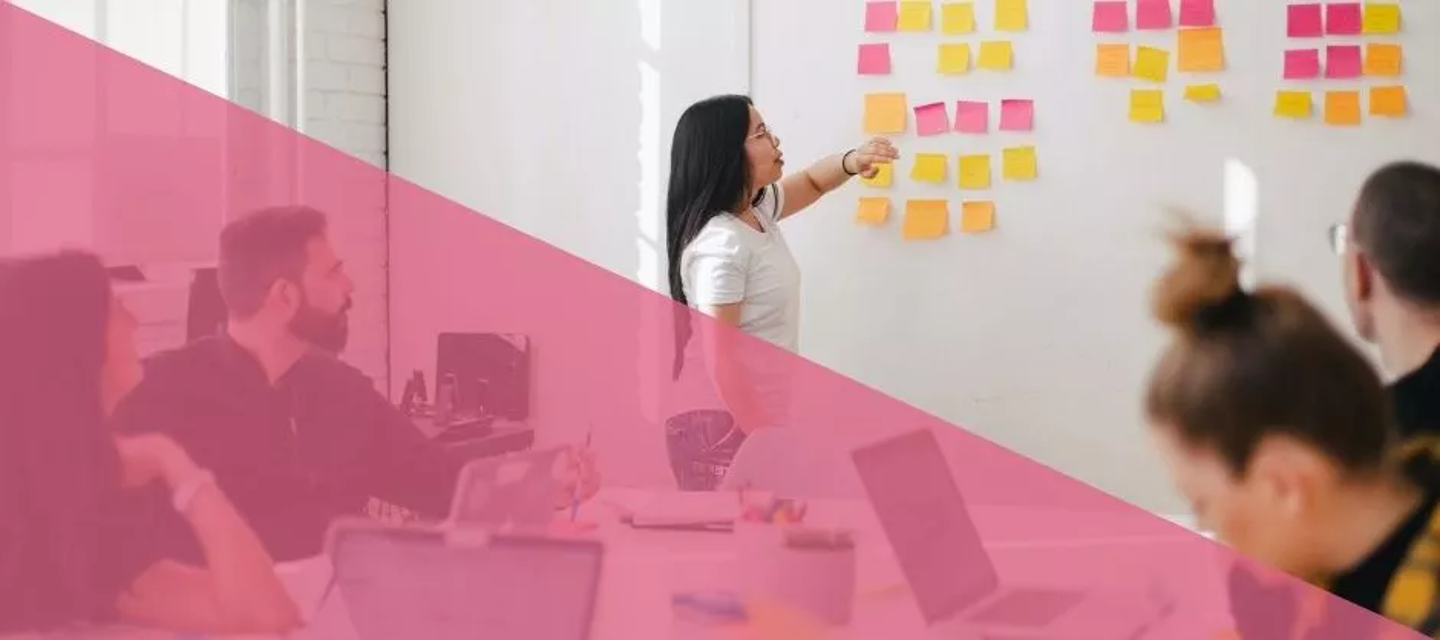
Estimate the distance between the camera and the woman with long black hair located at [736, 267].
[1] 2.0 m [2] 7.1 m [3] 3.1 m [4] 4.7 m
=> [4]
If you measured straight from the laptop located at [509, 492] to the woman with long black hair located at [736, 267] with a ruler, what would you get?
[1] 1.7 m [2] 0.9 m
=> [1]
